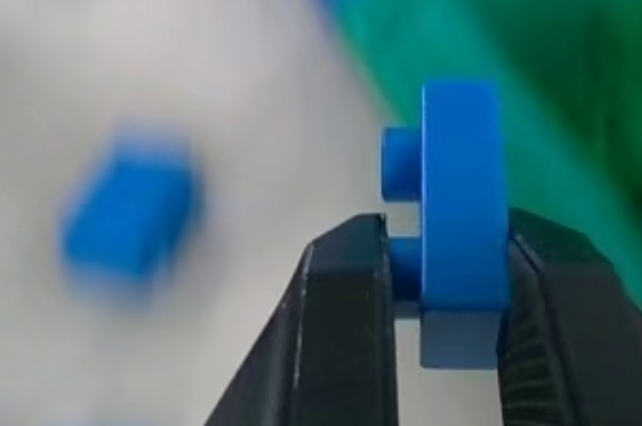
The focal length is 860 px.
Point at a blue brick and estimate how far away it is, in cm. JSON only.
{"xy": [455, 214], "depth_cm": 8.9}
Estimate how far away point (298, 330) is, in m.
0.07
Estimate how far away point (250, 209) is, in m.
0.22
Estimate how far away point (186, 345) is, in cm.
19.2
